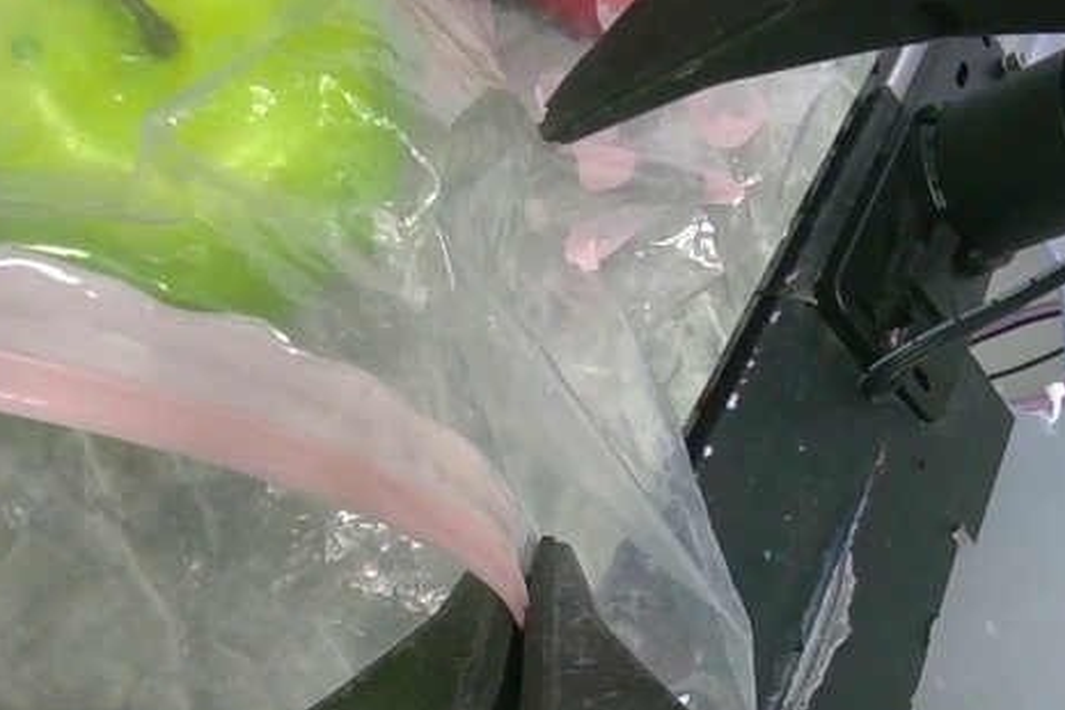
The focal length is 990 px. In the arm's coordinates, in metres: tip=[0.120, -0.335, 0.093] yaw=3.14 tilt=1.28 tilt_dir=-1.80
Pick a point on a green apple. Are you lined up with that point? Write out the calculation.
Green apple: pixel (145, 46)
Going straight down, the gripper lands at: (317, 616)
Error right in the image ≈ -0.062 m
Error up in the image ≈ 0.077 m
Image right, in the arm's axes = (cos(yaw), sin(yaw)) = (cos(3.14), sin(3.14)) = (-1.000, 0.002)
Image up, in the arm's axes = (-sin(yaw), cos(yaw)) = (-0.002, -1.000)
Move = error right * image right + error up * image up = -0.062 * (-1.000, 0.002) + 0.077 * (-0.002, -1.000) = (0.062, -0.077) m
Target = tip + move = (0.120, -0.335) + (0.062, -0.077) = (0.182, -0.412) m
Distance to move = sqrt(0.062^2 + (-0.077)^2) = 0.099 m
Lined up (within 0.02 m)? 0.099 >= 0.02, so no
